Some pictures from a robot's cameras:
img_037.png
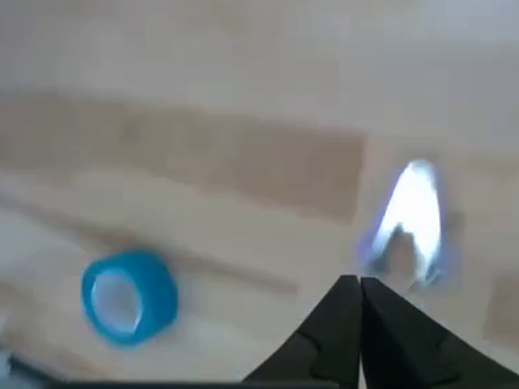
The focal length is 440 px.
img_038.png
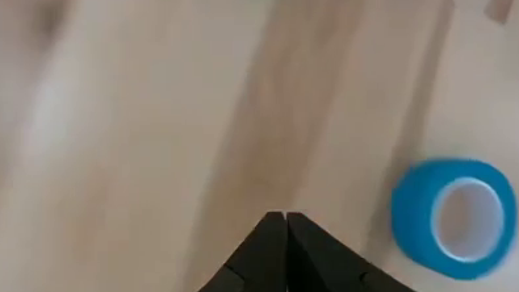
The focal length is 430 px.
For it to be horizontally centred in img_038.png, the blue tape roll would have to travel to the left.
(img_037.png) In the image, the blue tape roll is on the left.
